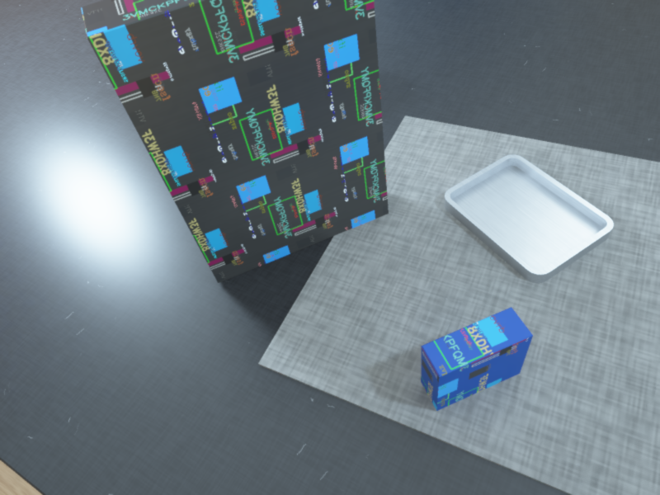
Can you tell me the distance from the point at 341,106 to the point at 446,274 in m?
0.20

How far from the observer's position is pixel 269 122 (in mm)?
442

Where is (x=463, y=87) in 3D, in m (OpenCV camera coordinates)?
(0.187, -0.226, 0.724)

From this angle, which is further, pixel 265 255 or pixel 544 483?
pixel 265 255

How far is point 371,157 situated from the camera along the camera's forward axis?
20.37 inches

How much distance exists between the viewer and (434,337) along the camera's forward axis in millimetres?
487

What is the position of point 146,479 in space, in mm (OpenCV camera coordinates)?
(-158, 200, 443)

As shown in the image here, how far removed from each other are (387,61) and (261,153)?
16.22 inches

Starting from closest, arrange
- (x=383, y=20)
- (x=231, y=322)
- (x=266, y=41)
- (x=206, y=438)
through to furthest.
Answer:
(x=266, y=41), (x=206, y=438), (x=231, y=322), (x=383, y=20)

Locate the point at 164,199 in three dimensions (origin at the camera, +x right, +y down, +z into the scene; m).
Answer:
(-0.213, -0.062, 0.663)

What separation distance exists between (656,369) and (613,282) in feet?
0.30

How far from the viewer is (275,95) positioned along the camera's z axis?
42.5 cm

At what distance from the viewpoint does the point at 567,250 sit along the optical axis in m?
0.52

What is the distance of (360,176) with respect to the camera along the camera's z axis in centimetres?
53.1

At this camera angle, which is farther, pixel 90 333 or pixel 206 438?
pixel 90 333

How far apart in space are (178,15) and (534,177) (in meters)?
0.42

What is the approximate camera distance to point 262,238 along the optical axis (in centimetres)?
54.0

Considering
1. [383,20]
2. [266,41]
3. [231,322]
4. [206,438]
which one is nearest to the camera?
[266,41]

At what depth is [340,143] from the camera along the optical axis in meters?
0.49

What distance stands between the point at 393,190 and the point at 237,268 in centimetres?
20.6

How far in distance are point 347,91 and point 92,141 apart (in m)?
0.48

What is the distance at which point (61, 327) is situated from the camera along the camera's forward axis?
21.95 inches
